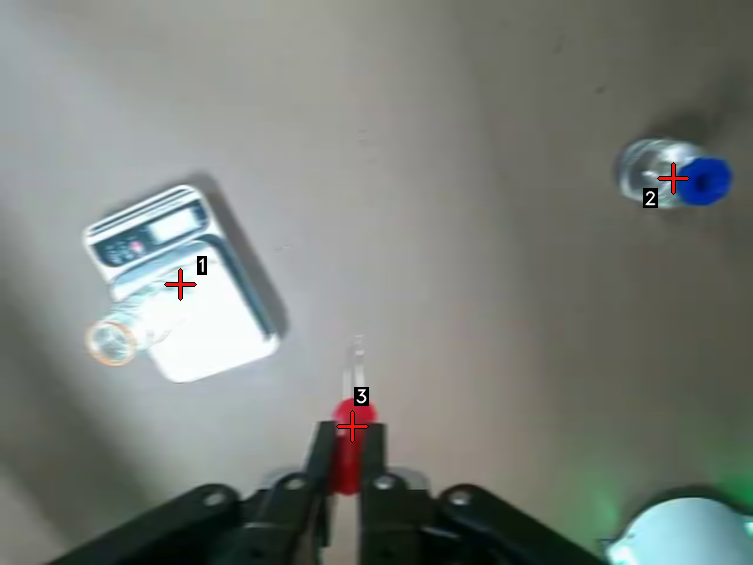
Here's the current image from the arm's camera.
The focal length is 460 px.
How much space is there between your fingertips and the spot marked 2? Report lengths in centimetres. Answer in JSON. {"value_cm": 34.1}
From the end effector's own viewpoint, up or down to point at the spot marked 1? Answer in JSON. {"value": "up"}
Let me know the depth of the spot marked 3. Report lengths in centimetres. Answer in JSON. {"value_cm": 15.5}
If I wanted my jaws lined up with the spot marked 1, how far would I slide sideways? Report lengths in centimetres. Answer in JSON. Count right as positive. {"right_cm": -19.8}
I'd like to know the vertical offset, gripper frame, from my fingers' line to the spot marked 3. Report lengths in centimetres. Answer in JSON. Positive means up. {"up_cm": 0.6}
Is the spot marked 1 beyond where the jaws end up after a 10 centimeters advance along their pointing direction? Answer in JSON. {"value": true}
